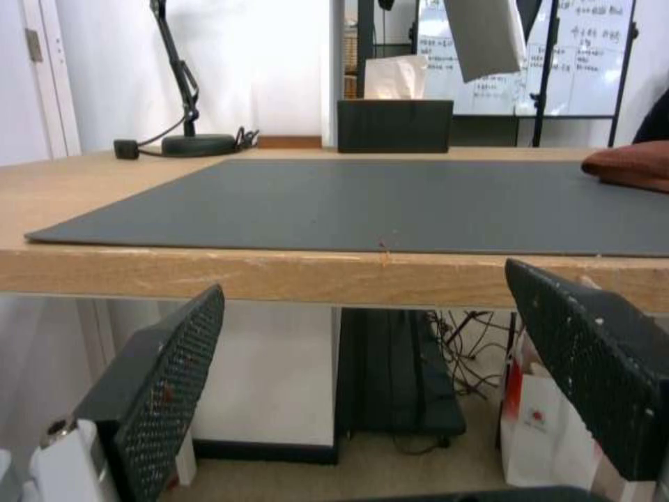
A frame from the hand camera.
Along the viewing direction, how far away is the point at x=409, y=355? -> Maybe 50.4 in.
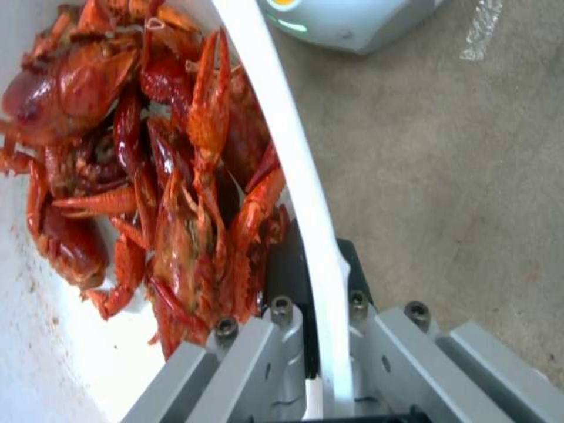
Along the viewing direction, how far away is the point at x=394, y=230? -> Maybe 29.4 in.
